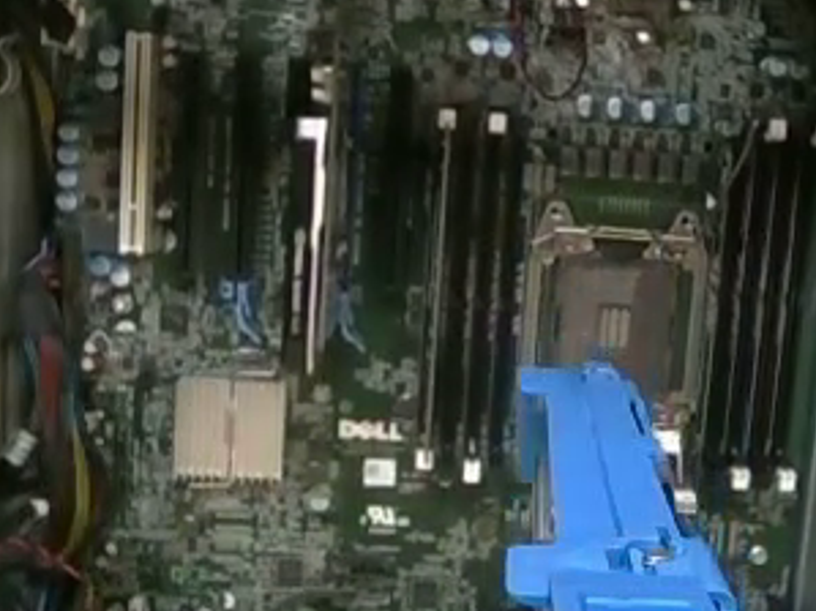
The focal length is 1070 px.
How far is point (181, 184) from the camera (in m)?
0.427
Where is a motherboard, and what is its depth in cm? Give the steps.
Location: (361, 192)
Opposite edges: (77, 301), (806, 280)
Span in pixels = √((806 - 77)² + (301 - 280)²) = 729 px
Real span ≈ 30.3 cm
Distance from the camera = focal length × real span / span in pixels = 1070 × 30.3 / 729 = 44.5 cm
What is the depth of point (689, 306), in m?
0.457
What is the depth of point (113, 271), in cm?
42.3
